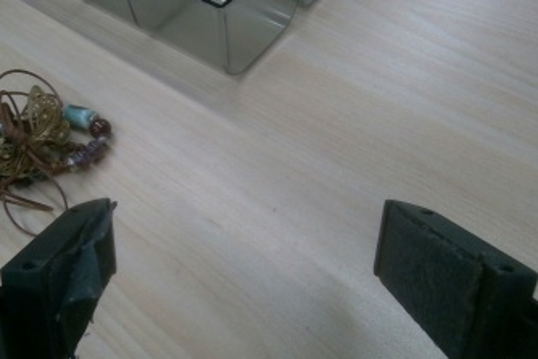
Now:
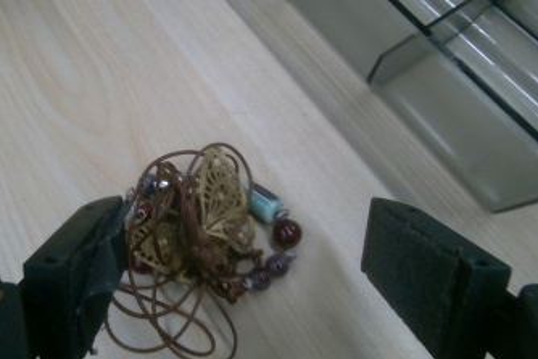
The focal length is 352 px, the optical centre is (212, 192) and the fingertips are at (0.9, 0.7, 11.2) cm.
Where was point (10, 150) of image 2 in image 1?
out of view
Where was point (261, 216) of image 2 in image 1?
[80, 124]
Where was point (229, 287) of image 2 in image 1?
[55, 166]
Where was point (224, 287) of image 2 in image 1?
[53, 167]
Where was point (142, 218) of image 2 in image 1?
out of view
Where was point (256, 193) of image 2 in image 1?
[71, 109]
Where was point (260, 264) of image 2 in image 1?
[79, 150]
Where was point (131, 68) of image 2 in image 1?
out of view
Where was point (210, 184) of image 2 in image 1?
[36, 112]
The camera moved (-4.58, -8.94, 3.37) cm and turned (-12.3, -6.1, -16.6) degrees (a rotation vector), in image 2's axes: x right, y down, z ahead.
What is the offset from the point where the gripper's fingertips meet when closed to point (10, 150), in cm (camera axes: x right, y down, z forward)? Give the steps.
Match in image 1: out of view, so can't triangulate
Estimated depth: about 14.8 cm
Right of the camera = (x - centre x) * depth / focal length = (10 - 212) * 14.8 / 352 = -8.5 cm
Down from the camera = (y - centre y) * depth / focal length = (150 - 192) * 14.8 / 352 = -1.8 cm
From the fingertips = (right, down, depth) - fingertips = (-8.5, -1.8, 14.8) - (0.9, 0.7, 11.2) = (-9.4, -2.5, 3.6) cm
Would the fingertips close on that exact spot? no
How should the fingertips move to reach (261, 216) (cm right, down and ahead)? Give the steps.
Match in image 1: (80, 124)
Lens distortion: small
Corrected for the turn = (80, 124) rotated by (12.3, 6.1, 16.6) degrees = (149, 13)
Parallax in y = 13 - 216 = -203 px
Pixels from centre = 13 - 192 = -179 px
Depth = (focal length * move down - pixels from centre * move ahead) / parallax = (352 * (-8.94) - (-179) * 3.37) / (-203) = (-3146.88 - (-603.23)) / (-203) = -2543.65 / (-203) = 12.5 cm
Right of the camera = (x - centre x) * depth / focal length = (261 - 212) * 12.5 / 352 = 1.7 cm
Down from the camera = (y - centre y) * depth / focal length = (216 - 192) * 12.5 / 352 = 0.9 cm
From the fingertips = (right, down, depth) - fingertips = (1.7, 0.9, 12.5) - (0.9, 0.7, 11.2) = (0.8, 0.2, 1.3) cm
Would the fingertips close on that exact spot? maybe
